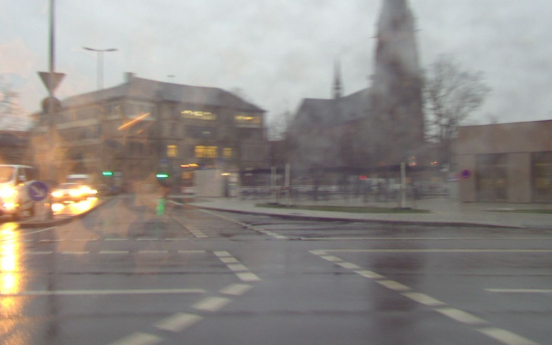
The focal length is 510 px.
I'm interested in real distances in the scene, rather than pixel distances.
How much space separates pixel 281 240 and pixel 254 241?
0.61 metres

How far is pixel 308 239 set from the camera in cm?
1141

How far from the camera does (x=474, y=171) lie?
3098 cm

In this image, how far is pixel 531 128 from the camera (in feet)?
95.3

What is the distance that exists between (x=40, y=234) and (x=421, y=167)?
30.1 meters

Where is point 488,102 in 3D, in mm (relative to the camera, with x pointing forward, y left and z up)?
(30340, -12509, 4043)

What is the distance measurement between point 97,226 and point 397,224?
9.28 meters

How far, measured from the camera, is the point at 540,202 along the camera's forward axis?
95.2 ft

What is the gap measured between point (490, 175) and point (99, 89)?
30.3 m

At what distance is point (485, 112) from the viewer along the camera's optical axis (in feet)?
101

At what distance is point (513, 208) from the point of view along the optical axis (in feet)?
85.9

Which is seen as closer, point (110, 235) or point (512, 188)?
point (110, 235)

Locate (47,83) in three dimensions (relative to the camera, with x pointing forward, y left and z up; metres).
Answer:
(15.81, 7.26, 2.76)

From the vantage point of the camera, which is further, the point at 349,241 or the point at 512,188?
the point at 512,188

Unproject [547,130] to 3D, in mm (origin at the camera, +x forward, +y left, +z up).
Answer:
(28548, -14960, 2301)

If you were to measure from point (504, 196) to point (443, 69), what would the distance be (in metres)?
52.6

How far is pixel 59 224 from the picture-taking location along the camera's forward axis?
47.8 ft

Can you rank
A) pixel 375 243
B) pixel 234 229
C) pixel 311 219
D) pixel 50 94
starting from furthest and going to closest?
pixel 311 219 → pixel 50 94 → pixel 234 229 → pixel 375 243

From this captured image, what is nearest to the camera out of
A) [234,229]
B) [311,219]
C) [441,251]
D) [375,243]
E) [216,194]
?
[441,251]

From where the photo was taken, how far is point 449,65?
74.8 metres

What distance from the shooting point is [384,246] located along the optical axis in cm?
1029

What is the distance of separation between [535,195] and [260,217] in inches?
686
